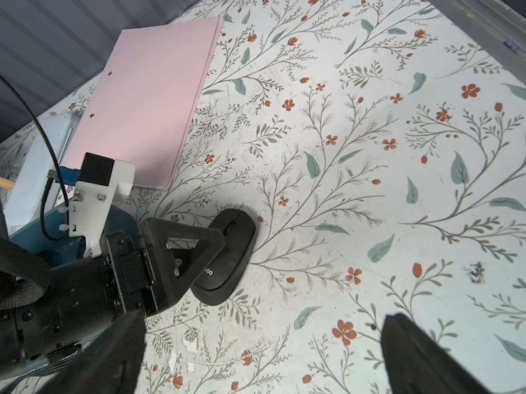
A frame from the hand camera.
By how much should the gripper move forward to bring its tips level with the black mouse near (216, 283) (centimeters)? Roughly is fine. ~14 centimeters.
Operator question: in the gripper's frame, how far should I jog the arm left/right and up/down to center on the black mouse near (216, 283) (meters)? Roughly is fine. 0.05 meters to the left / 0.13 meters down.
